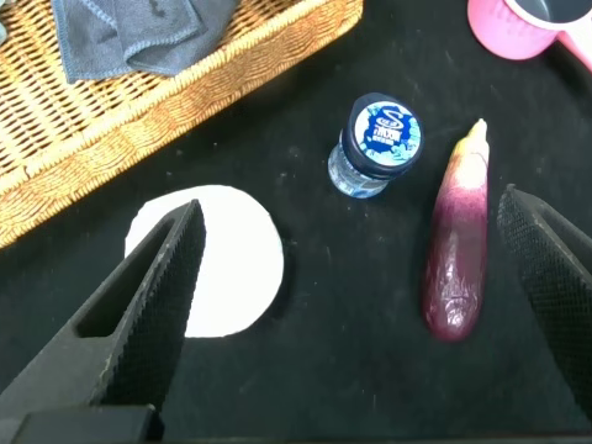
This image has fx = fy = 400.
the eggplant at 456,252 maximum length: 15.3 cm
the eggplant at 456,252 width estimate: 3.6 cm
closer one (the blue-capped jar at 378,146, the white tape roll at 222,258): the blue-capped jar
